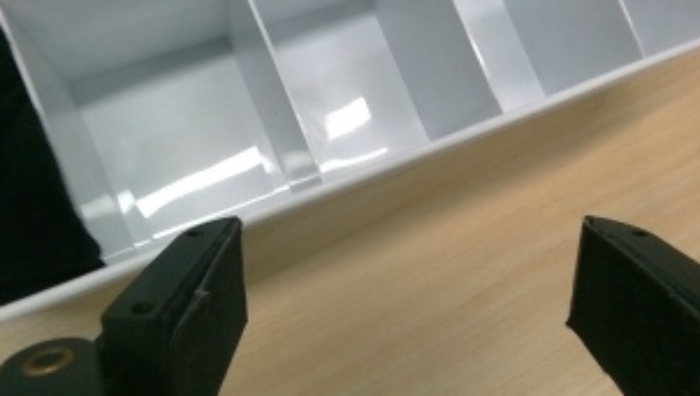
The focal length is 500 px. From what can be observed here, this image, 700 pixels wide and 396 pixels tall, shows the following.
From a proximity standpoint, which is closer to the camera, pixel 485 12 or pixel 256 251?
pixel 256 251

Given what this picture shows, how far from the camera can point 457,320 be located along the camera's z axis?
205 millimetres

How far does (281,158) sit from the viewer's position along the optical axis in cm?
19.1

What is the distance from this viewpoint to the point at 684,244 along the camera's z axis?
0.781 ft

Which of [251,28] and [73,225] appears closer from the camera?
[73,225]

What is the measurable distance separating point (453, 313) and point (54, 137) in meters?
0.153

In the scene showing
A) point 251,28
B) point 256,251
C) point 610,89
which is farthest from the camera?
point 610,89

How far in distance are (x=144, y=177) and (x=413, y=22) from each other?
0.377 feet

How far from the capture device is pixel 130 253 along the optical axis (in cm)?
17.2

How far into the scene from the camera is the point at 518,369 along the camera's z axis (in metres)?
0.208

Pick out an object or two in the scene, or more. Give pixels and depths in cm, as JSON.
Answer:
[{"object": "organizer", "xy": [355, 89], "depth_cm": 21.0}]

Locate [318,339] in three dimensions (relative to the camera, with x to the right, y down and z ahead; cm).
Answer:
(-1.2, 5.4, 19.1)

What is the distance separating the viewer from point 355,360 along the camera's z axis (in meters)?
0.193

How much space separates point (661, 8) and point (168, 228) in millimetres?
228

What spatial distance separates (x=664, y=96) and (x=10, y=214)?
275mm

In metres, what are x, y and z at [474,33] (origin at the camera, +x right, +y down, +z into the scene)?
(0.056, -0.074, 0.228)

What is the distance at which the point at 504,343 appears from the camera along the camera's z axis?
0.208 metres

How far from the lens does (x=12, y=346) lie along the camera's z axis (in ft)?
0.546
